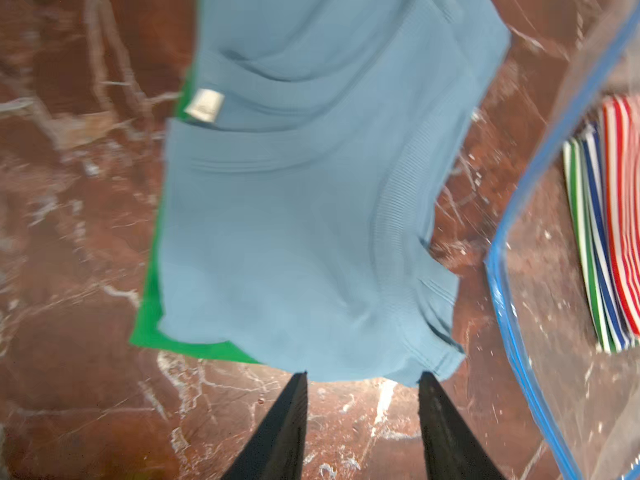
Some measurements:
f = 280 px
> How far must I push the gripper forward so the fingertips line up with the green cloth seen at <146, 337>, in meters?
about 0.073 m
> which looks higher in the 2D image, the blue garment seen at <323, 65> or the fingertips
the blue garment seen at <323, 65>
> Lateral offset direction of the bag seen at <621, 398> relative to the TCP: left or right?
right
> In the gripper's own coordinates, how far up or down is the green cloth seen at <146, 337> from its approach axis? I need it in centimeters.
down: 5.6 cm
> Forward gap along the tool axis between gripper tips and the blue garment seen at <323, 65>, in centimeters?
about 12.6 cm
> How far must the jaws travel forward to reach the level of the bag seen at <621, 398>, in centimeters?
about 12.1 cm
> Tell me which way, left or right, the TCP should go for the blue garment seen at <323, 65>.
left
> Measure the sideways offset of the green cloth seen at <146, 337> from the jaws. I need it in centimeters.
left: 14.4 cm
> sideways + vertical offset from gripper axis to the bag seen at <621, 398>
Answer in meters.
right: 0.269 m, down: 0.187 m
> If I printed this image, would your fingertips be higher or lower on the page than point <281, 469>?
higher
